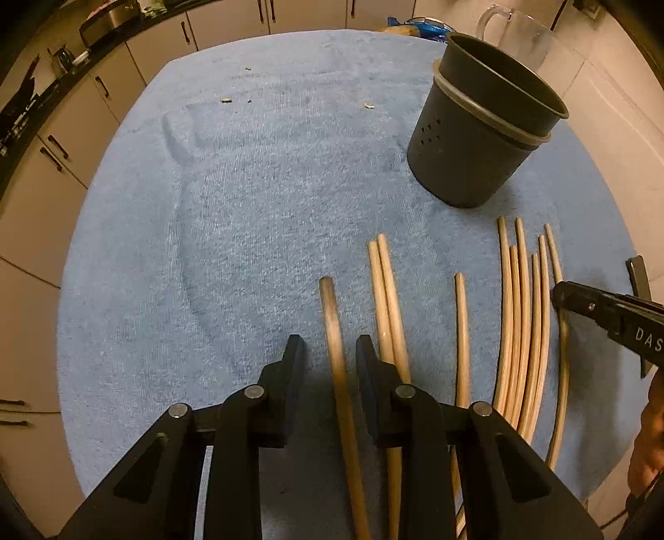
### Along the viewing direction, how far away is pixel (x=444, y=377) (mm)? Roughly is fine.
127 millimetres

### Along the viewing direction, how far away is pixel (x=437, y=392) (mm)? Roughly is fine.
124 millimetres

### Along the viewing direction, how far away is pixel (x=323, y=430) (mm)? Roughly is fine.
117 millimetres

### Along the viewing direction, how far away is pixel (x=262, y=385) (mm)? Roughly is fine.
85 millimetres

### Along the viewing direction, how far away is pixel (x=311, y=314) (mm)? Roughly is fine.
137 millimetres

### Along the viewing direction, how far away is pixel (x=211, y=169) (mm)? Roughly is fine.
168 millimetres

### Along the viewing direction, how far away is pixel (x=302, y=282) (mm)? Roughly is fine.
142 millimetres

